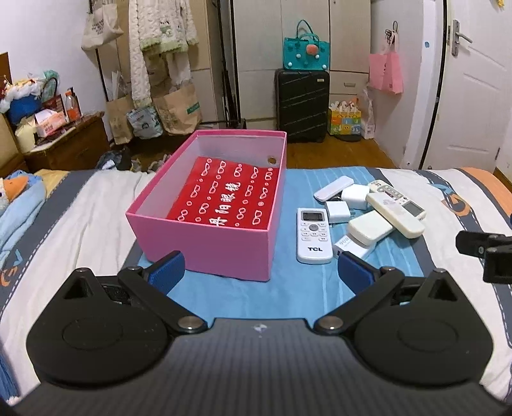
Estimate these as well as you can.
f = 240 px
(1) How much is the width of the white remote at (313, 236)?
Solution: I'd put it at 5 cm.
(2) In the actual world, the pink box at (239, 253) is how far from the black suitcase at (301, 91)?
Solution: Somewhere around 138 cm.
(3) distance from the white remote at (313, 236) to the wooden dresser at (79, 150)?
Solution: My estimate is 106 cm.
